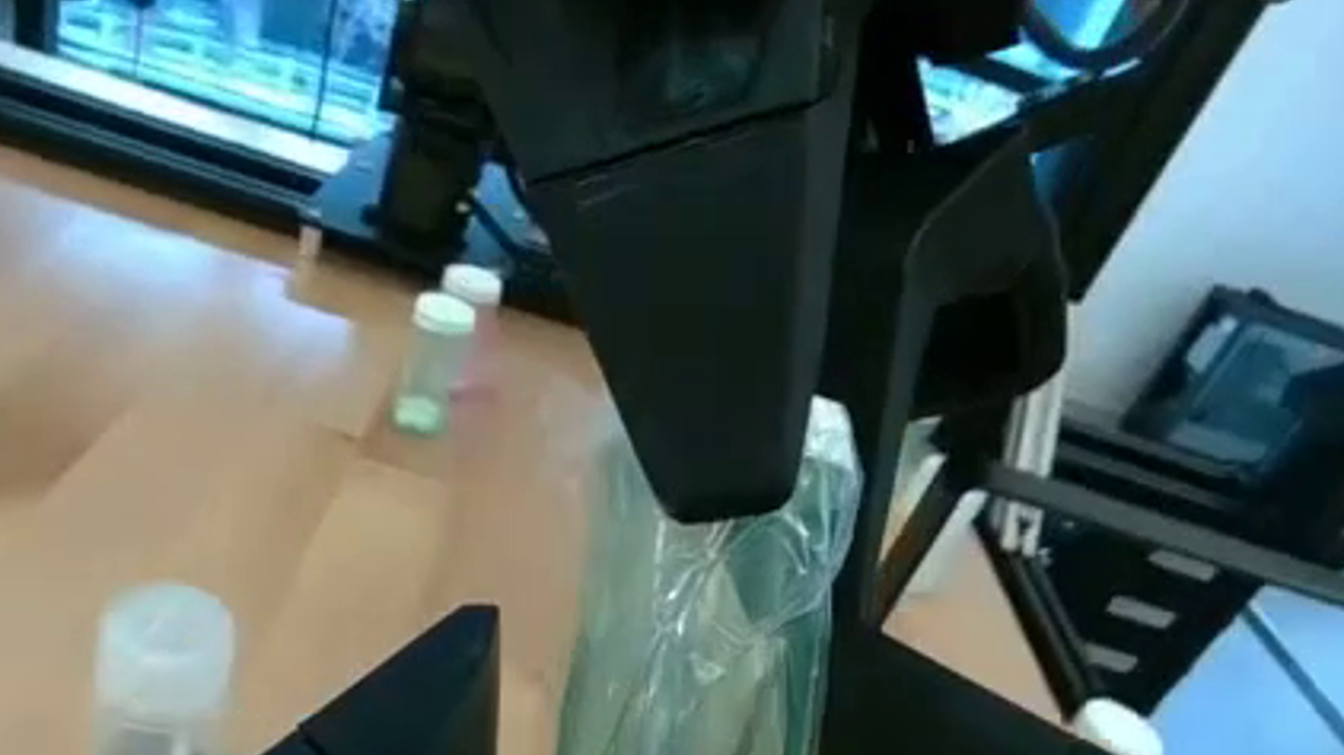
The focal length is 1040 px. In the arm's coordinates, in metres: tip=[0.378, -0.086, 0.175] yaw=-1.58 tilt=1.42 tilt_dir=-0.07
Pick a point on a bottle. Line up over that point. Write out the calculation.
Bottle: pixel (695, 708)
Going straight down, the gripper lands at: (656, 661)
Offset right in the picture ≈ -0.001 m
Offset up in the picture ≈ -0.017 m
Picture right, in the arm's axes = (cos(yaw), sin(yaw)) = (cos(-1.58), sin(-1.58)) = (-0.009, -1.000)
Picture up, in the arm's axes = (-sin(yaw), cos(yaw)) = (1.000, -0.009)
Move = offset right * picture right + offset up * picture up = -0.001 * (-0.009, -1.000) + (-0.017) * (1.000, -0.009) = (-0.017, 0.001) m
New position = tip + move = (0.378, -0.086) + (-0.017, 0.001) = (0.361, -0.085) m
Distance to move = sqrt((-0.017)^2 + 0.001^2) = 0.017 m
Lined up already (within 0.02 m)? 0.017 < 0.02, so yes
